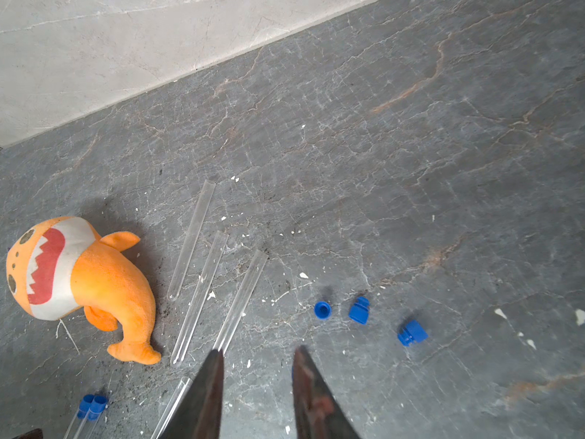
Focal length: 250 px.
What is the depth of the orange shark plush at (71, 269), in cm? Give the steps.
Actual span ~ 18.5 cm
Edge pixels: (16, 241), (155, 311)
Span in pixels = sqrt((155 - 16)**2 + (311 - 241)**2) = 156 px
Depth = focal length * actual span / span in pixels = 250 * 18.5 / 156 = 29.6 cm
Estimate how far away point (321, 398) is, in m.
0.068
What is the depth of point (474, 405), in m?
0.188
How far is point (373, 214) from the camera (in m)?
0.253
